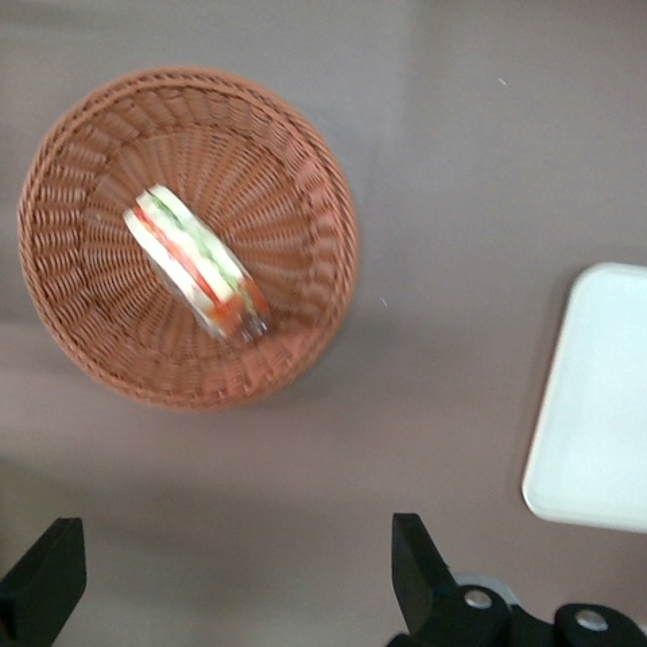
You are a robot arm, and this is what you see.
Q: From the camera's point of view, which is nearer: the tray at x=626, y=405 or the sandwich at x=194, y=264?
A: the sandwich
Q: Does the basket at x=69, y=202 fit in 20 cm of space side to side?
A: no
Q: Report the depth value at the basket at x=69, y=202.
A: ~48 cm
